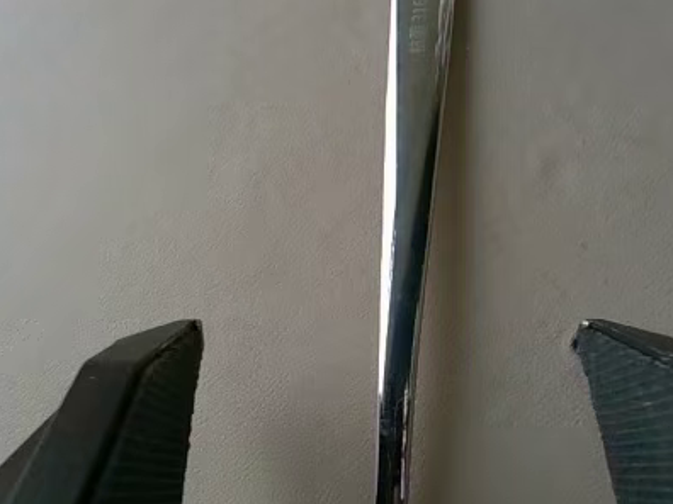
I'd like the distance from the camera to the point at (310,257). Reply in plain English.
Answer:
In camera coordinates, the point at (310,257) has a depth of 12.3 centimetres.
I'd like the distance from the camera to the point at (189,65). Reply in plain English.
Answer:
In camera coordinates, the point at (189,65) has a depth of 14.7 centimetres.
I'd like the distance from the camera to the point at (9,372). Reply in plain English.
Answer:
In camera coordinates, the point at (9,372) has a depth of 12.5 centimetres.
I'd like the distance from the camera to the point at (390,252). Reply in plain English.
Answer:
In camera coordinates, the point at (390,252) has a depth of 11.6 centimetres.
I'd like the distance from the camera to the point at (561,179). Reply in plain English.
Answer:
In camera coordinates, the point at (561,179) has a depth of 12.1 centimetres.
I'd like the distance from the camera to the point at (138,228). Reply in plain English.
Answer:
In camera coordinates, the point at (138,228) has a depth of 13.3 centimetres.
